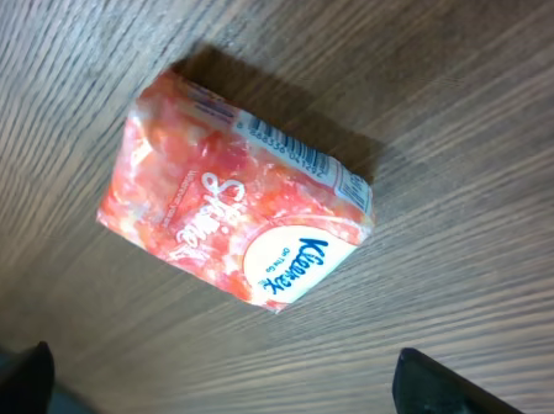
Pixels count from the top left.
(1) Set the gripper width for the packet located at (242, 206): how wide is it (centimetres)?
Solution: approximately 7 cm
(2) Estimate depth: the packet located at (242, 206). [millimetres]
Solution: approximately 116 mm
